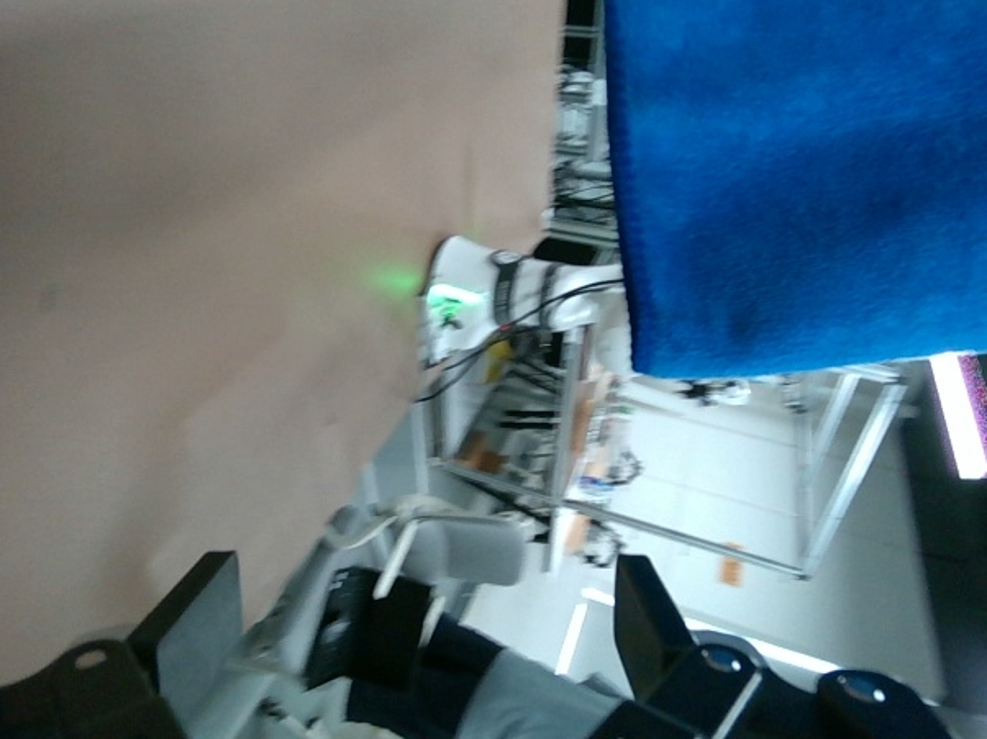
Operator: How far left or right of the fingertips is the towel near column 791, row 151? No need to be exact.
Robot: Right by 4 inches
